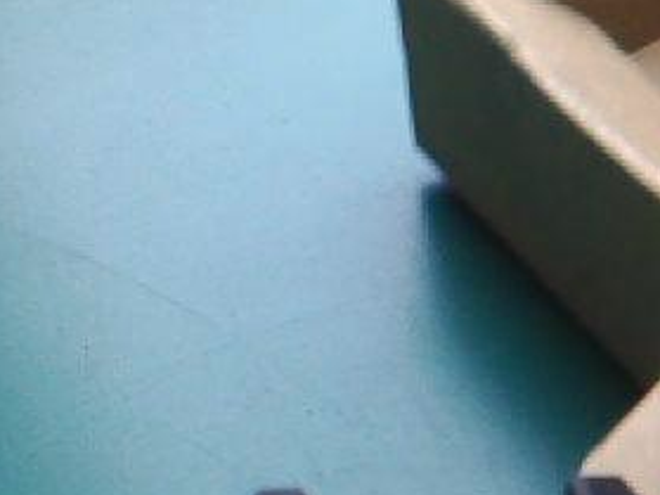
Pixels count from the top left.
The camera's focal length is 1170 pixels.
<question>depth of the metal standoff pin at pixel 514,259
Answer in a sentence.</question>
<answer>The camera can't see the metal standoff pin from here.</answer>
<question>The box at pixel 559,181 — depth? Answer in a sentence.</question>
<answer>The photo places the box at pixel 559,181 at a depth of 0.368 meters.</answer>
